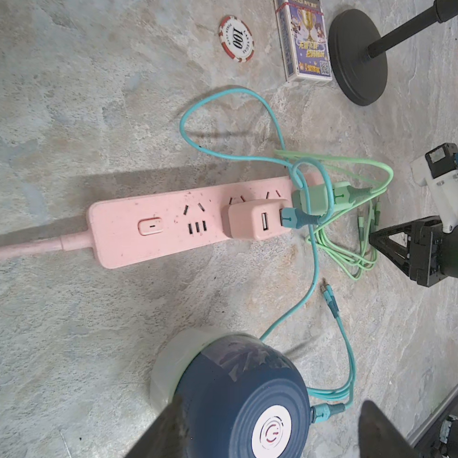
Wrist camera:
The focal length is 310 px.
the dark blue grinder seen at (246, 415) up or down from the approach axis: Down
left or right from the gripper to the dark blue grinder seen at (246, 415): Left
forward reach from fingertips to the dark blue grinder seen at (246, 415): 48mm
